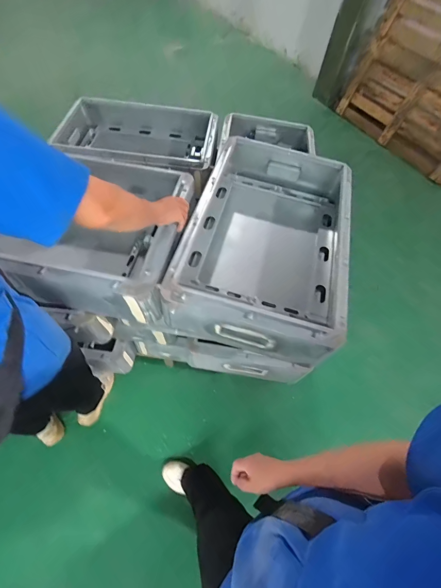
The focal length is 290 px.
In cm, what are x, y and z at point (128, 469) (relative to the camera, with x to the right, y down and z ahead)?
(-35.4, 67.3, 110.4)

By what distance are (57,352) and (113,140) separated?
121.6 cm

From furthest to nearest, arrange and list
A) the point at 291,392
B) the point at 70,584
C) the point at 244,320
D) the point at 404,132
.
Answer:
the point at 404,132, the point at 291,392, the point at 70,584, the point at 244,320

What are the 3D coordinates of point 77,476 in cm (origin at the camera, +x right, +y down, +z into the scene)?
(-52.5, 66.8, 105.6)

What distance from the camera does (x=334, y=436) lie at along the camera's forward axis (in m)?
1.344

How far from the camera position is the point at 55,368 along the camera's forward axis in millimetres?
570

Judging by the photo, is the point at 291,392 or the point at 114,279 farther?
the point at 291,392

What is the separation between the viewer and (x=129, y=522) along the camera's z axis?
40.95 inches

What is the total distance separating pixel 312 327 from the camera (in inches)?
23.89

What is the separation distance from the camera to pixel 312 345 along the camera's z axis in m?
0.621

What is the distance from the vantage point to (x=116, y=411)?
1.177 m

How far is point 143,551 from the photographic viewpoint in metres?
1.017

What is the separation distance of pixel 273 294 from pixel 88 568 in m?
1.090

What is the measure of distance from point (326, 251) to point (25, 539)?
1.359 meters

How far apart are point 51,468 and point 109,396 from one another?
301 millimetres

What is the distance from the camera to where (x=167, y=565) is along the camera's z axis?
1014mm

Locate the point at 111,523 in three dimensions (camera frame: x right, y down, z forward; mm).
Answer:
(-387, 816, 1023)

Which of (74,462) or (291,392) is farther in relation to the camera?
(291,392)

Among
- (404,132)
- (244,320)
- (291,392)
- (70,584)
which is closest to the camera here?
(244,320)

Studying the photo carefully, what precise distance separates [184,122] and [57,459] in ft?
4.917

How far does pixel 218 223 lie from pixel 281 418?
94.0cm

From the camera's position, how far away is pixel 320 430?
134.9 centimetres

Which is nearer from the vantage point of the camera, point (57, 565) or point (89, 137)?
point (57, 565)
